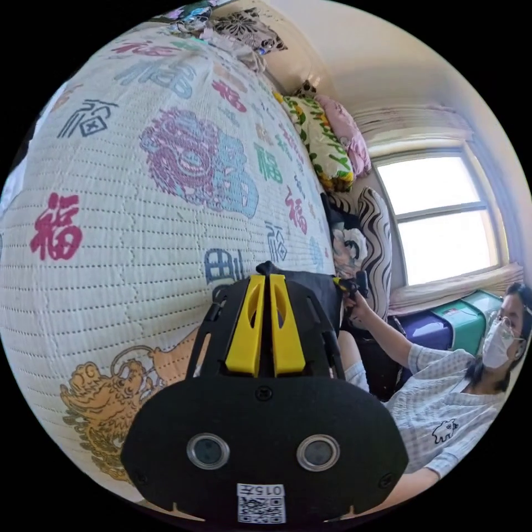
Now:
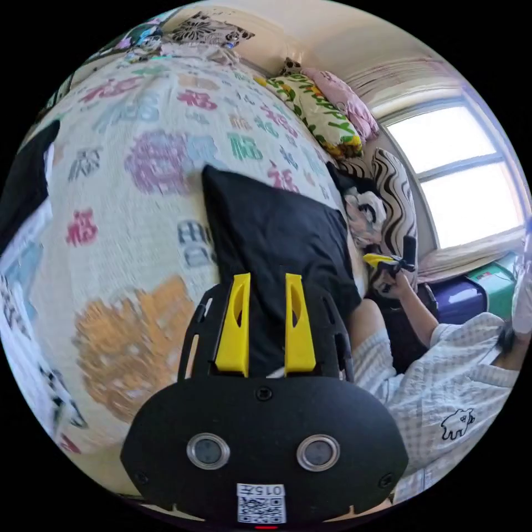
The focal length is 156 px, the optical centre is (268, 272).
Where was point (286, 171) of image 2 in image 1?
[298, 200]
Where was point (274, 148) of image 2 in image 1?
[290, 173]
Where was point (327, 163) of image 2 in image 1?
[321, 194]
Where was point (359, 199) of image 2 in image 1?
[346, 235]
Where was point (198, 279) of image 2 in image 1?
hidden
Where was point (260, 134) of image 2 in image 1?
[279, 154]
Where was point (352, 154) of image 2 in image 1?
[342, 189]
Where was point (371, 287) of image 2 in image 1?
[346, 318]
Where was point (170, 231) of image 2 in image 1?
[195, 260]
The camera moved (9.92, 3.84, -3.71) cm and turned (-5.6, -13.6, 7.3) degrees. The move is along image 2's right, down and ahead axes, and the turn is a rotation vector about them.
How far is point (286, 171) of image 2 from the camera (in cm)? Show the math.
Match in image 1: (298, 200)
Lens distortion: too large to triangulate
Estimated depth ≈ 41.1 cm
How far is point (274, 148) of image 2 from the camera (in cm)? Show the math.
Match in image 1: (290, 173)
Lens distortion: too large to triangulate
Estimated depth ≈ 40.2 cm
